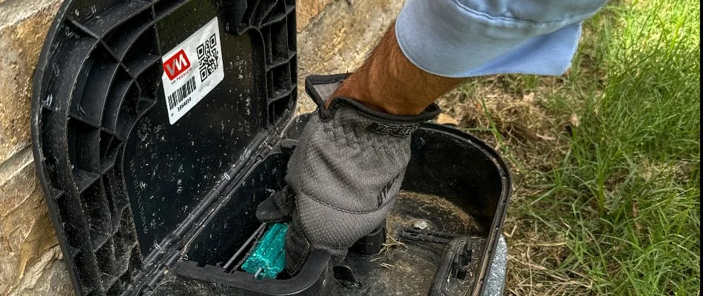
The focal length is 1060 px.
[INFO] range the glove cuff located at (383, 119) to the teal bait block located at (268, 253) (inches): 8.1
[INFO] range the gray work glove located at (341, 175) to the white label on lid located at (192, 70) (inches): 5.9
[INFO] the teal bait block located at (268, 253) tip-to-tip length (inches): 2.1
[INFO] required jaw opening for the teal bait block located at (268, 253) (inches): 1.2
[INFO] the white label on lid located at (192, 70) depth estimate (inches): 34.2
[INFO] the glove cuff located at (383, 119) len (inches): 4.1
